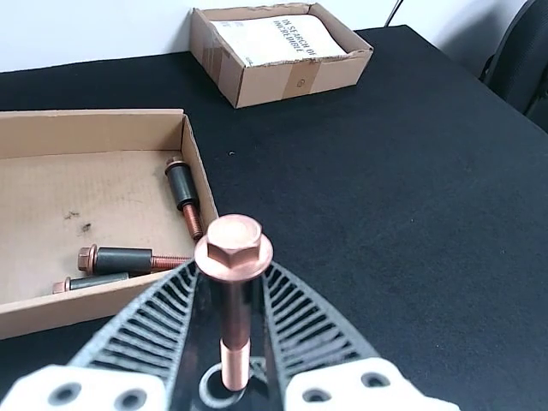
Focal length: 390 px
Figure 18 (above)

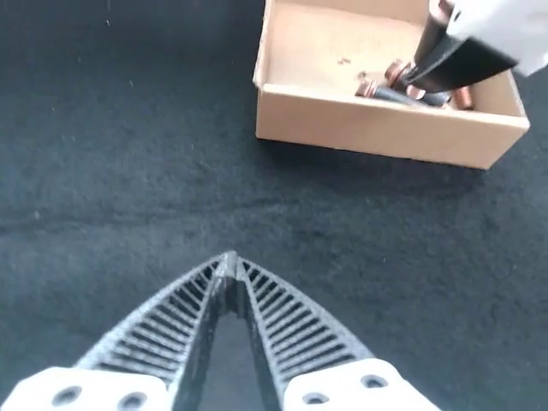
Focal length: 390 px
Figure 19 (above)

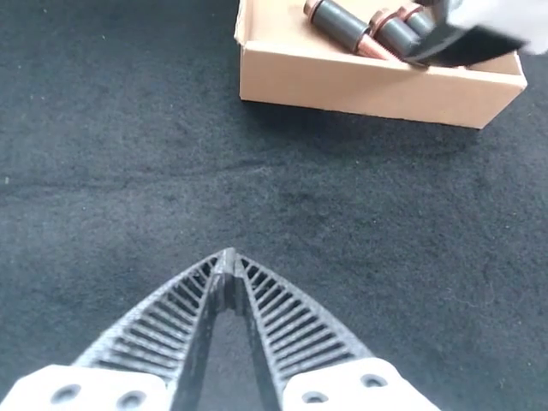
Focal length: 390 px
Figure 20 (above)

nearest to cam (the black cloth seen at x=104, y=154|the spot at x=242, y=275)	spot at x=242, y=275
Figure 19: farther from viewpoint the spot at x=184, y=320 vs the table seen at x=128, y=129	table seen at x=128, y=129
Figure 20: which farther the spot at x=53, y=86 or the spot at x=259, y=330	spot at x=53, y=86
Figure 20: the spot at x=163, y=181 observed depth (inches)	7
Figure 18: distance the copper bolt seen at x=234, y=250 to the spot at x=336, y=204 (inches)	11
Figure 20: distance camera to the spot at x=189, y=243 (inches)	7
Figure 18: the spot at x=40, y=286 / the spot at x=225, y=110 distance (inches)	9
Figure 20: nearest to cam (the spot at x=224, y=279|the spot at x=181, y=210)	spot at x=224, y=279
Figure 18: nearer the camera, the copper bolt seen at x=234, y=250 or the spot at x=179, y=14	copper bolt seen at x=234, y=250
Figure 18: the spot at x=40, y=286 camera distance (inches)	10
